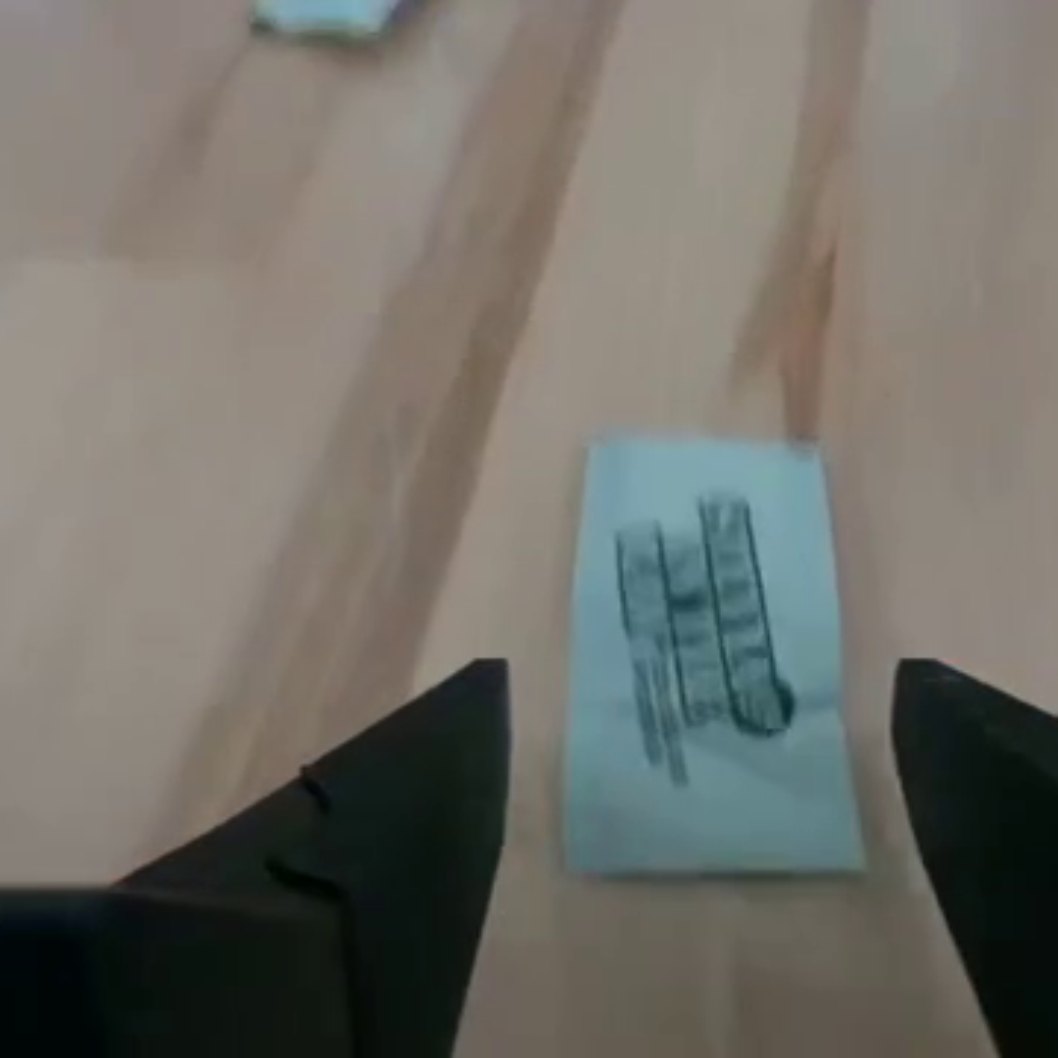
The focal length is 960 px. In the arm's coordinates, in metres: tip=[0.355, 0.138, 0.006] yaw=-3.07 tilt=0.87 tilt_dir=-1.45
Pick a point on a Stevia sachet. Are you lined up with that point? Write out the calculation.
Stevia sachet: pixel (706, 653)
Going straight down, the gripper lands at: (696, 731)
Offset right in the image ≈ 0.002 m
Offset up in the image ≈ 0.010 m
Image right, in the arm's axes = (cos(yaw), sin(yaw)) = (cos(-3.07), sin(-3.07)) = (-0.997, -0.072)
Image up, in the arm's axes = (-sin(yaw), cos(yaw)) = (0.072, -0.997)
Move = offset right × image right + offset up × image up = 0.002 × (-0.997, -0.072) + 0.010 × (0.072, -0.997) = (-0.001, -0.010) m
New position = tip + move = (0.355, 0.138) + (-0.001, -0.010) = (0.354, 0.128) m
Length of the move = √((-0.001)² + (-0.010)²) = 0.010 m
Lined up (within 0.02 m)? 0.010 < 0.02, so yes
